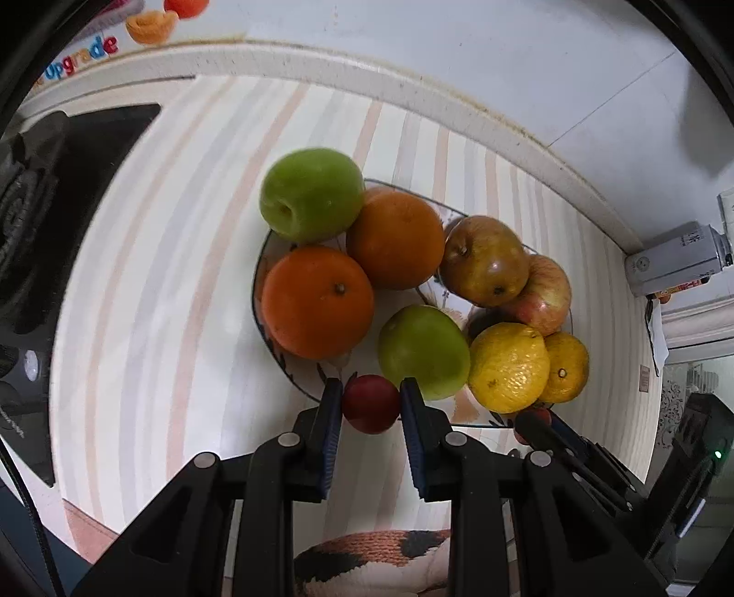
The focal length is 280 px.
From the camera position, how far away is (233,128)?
0.642 ft

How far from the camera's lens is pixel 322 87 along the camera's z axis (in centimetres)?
22.9

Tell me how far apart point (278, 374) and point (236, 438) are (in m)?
0.05

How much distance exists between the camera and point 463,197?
0.25 m

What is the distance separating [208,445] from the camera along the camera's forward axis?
15.3cm

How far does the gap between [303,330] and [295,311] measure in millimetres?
10

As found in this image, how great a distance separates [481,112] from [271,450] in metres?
0.34

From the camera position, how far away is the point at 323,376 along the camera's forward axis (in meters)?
0.17

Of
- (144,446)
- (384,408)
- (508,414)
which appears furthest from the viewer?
(508,414)

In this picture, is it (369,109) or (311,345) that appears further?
(369,109)

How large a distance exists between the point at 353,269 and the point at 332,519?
0.580 ft

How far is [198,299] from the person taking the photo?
169 millimetres

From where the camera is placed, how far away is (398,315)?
163 mm

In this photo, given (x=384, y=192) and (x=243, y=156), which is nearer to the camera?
(x=384, y=192)

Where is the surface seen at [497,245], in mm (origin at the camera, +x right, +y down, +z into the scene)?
(80, -42, 159)

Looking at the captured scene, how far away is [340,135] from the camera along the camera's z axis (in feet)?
0.73

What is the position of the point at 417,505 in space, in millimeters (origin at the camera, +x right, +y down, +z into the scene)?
(39, 154, 184)
